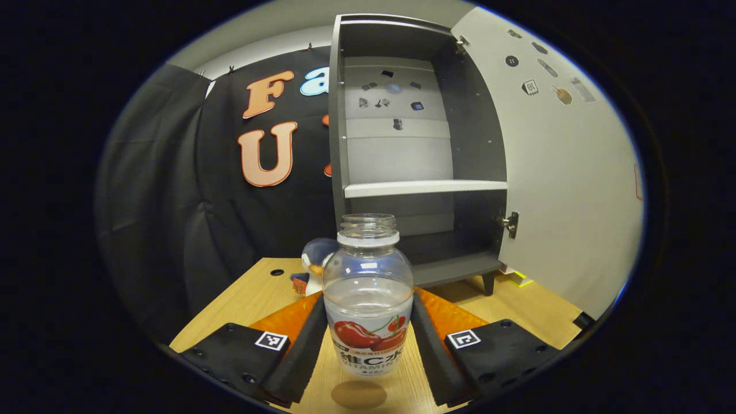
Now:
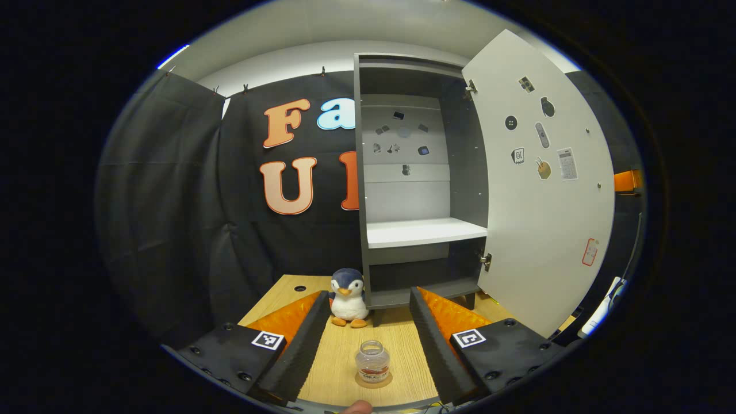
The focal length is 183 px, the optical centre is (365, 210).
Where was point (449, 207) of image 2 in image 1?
[452, 167]
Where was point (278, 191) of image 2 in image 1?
[255, 161]
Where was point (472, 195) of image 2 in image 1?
[480, 147]
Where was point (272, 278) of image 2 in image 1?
[251, 262]
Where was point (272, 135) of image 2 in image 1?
[252, 106]
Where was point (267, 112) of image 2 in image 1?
[249, 87]
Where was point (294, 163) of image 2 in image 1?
[273, 130]
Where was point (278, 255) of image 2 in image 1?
[255, 235]
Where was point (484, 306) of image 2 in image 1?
[503, 290]
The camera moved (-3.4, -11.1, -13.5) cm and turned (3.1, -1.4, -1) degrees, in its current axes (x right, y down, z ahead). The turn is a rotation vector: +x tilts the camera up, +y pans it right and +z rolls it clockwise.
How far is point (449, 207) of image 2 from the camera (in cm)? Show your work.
In image 1: (452, 167)
Lens distortion: too large to triangulate
Depth ≈ 71.5 cm
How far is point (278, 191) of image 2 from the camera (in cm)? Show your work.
In image 1: (255, 161)
Lens distortion: too large to triangulate
Depth ≈ 88.1 cm
